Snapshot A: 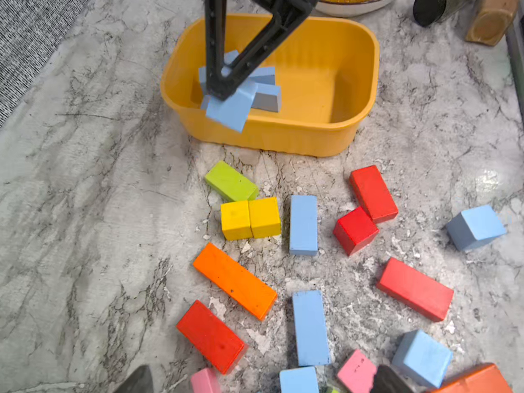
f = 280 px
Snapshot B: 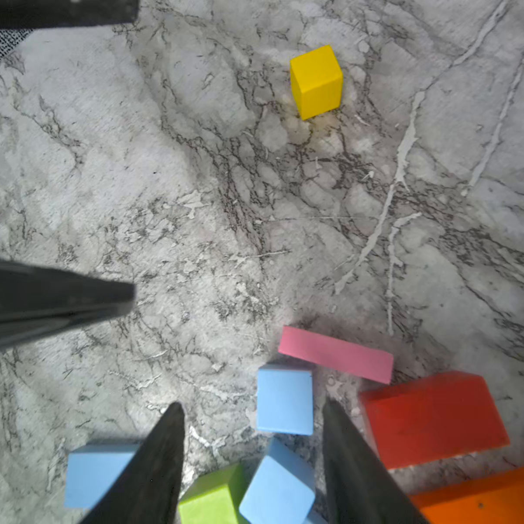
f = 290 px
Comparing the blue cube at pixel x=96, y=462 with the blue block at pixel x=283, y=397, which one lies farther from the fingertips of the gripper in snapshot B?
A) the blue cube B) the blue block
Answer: A
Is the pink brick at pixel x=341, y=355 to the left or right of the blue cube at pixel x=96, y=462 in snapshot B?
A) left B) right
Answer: B
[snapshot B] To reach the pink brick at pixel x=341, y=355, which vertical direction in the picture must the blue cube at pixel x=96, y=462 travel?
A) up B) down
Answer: A
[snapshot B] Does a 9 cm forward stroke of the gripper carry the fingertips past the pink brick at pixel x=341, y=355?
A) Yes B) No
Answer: A
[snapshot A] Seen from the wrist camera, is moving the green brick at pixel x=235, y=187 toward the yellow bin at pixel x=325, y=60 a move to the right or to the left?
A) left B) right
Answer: B
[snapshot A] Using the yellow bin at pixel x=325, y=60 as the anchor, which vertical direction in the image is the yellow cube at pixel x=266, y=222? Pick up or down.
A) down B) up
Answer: A
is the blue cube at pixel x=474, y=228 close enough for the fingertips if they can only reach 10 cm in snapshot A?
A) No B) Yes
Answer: A
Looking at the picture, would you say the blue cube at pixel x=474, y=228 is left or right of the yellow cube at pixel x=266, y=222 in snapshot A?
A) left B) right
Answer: B
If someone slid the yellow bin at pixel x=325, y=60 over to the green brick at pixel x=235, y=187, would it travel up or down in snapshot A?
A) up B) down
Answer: B
